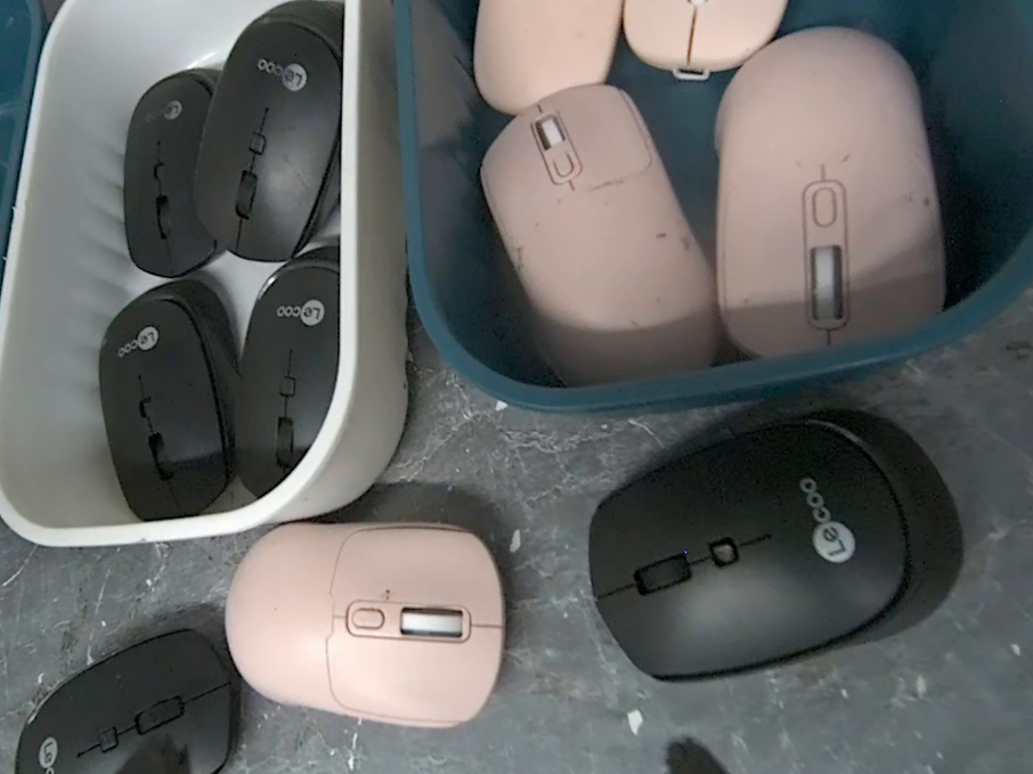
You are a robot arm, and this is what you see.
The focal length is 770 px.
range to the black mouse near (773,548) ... 203 mm
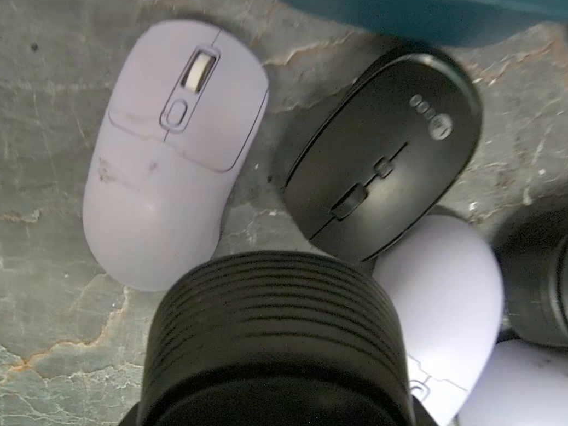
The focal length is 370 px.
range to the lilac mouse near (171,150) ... 136 mm
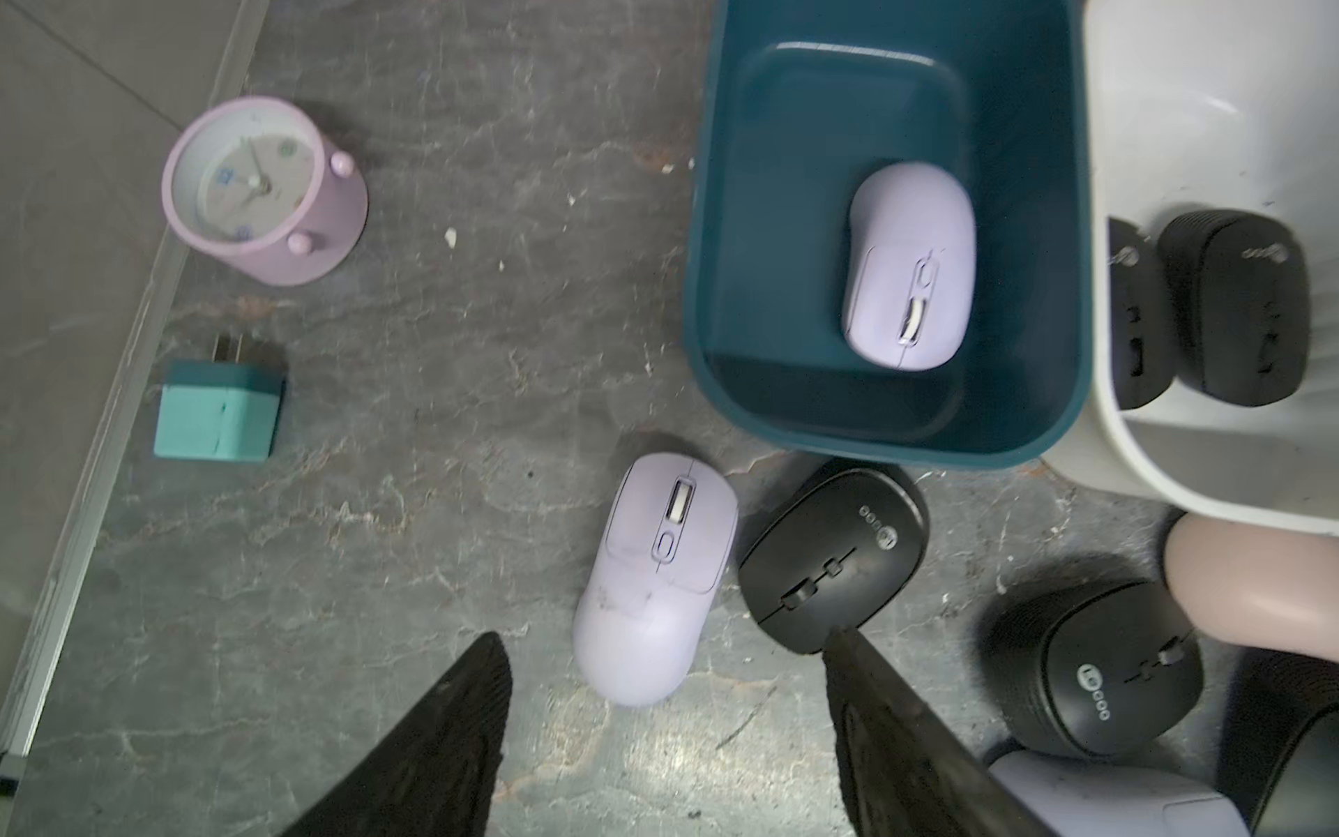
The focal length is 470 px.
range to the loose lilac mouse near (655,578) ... 201 mm
